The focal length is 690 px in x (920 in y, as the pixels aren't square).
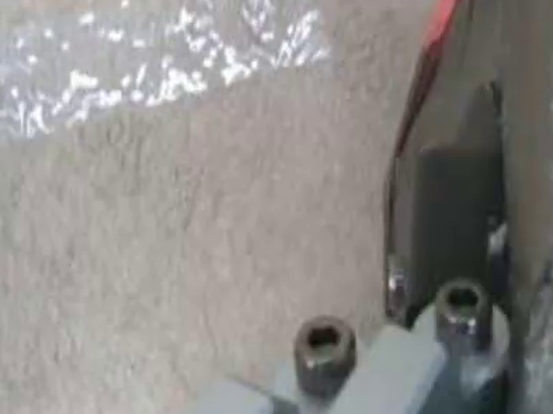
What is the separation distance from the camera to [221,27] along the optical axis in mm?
347

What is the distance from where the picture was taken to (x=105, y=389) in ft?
1.044

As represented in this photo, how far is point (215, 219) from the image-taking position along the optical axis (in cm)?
33.0

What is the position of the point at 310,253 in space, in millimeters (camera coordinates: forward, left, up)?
(327, -17, -16)

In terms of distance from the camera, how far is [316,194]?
1.088ft

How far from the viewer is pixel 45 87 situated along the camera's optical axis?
1.120ft

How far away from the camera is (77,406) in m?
0.317

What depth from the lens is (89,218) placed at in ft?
1.086

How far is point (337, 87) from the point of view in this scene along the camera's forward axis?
0.341 m

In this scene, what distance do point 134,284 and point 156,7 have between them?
0.100 m

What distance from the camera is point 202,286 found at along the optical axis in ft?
1.066

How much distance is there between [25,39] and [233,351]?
145 millimetres

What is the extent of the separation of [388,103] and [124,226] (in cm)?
13.0

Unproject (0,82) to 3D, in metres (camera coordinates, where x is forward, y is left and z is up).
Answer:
(0.341, 0.122, 0.044)

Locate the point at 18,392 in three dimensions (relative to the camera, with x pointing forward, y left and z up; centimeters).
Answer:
(31.8, 10.3, -5.6)
